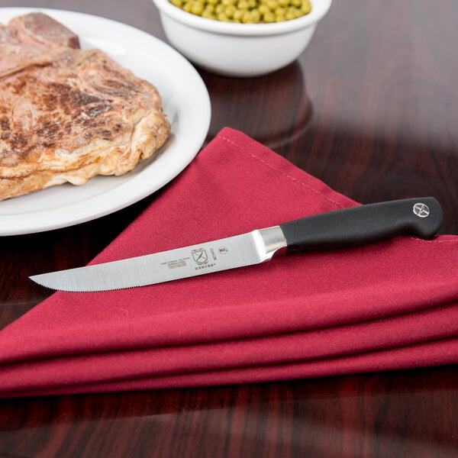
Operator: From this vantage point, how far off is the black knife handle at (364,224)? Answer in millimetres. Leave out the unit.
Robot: 539
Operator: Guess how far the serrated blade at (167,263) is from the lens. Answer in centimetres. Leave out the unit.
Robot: 52.2
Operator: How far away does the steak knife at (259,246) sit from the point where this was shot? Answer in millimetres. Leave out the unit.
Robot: 529
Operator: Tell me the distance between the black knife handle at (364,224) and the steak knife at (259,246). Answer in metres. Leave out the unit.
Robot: 0.064
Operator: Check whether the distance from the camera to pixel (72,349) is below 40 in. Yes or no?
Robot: yes
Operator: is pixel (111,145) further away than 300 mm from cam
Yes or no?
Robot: yes
